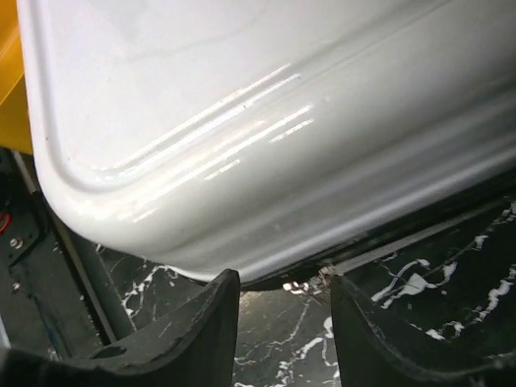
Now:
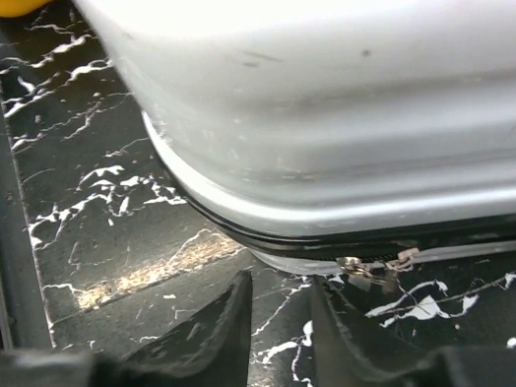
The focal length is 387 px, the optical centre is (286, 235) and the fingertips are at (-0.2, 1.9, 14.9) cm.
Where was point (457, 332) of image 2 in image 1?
[445, 297]
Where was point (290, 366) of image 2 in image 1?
[321, 356]
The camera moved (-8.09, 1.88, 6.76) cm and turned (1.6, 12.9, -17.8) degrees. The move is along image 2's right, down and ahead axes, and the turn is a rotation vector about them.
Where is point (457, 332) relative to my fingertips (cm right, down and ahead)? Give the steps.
Same point in image 1: (445, 297)
Lens distortion: small
With the camera's turn undone = (445, 297) rotated by (-1.6, -12.9, 17.8) degrees = (326, 335)
Disparity in x = 326 - 457 = -131 px
Pixels from centre = 326 - 286 = 40 px
Depth = (focal length · move right - pixels from centre · move ahead) / disparity = (387 · (-8.09) - 40 · 6.76) / (-131) = (-3130.83 - 270.4) / (-131) = -3401.23 / (-131) = 26.0 cm
Right of the camera = (x - centre x) · depth / focal length = (457 - 286) · 26.0 / 387 = 11.5 cm
Down from the camera = (y - centre y) · depth / focal length = (332 - 235) · 26.0 / 387 = 6.5 cm
Offset = (right, down, depth) - fingertips = (11.5, 6.5, 26.0) - (-0.2, 1.9, 14.9) = (11.7, 4.6, 11.1) cm
Between the fingers? no
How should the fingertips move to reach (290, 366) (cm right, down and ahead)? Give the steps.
Same point in image 1: (321, 356)
Lens distortion: small
With the camera's turn undone = (321, 356) rotated by (-1.6, -12.9, 17.8) degrees = (193, 361)
Disparity in x = 193 - 290 = -97 px
Pixels from centre = 193 - 286 = -93 px
Depth = (focal length · move right - pixels from centre · move ahead) / disparity = (387 · (-8.09) - (-93) · 6.76) / (-97) = (-3130.83 - (-628.68)) / (-97) = -2502.15 / (-97) = 25.8 cm
Right of the camera = (x - centre x) · depth / focal length = (290 - 286) · 25.8 / 387 = 0.3 cm
Down from the camera = (y - centre y) · depth / focal length = (366 - 235) · 25.8 / 387 = 8.7 cm
Offset = (right, down, depth) - fingertips = (0.3, 8.7, 25.8) - (-0.2, 1.9, 14.9) = (0.5, 6.8, 10.9) cm
Between the fingers? no
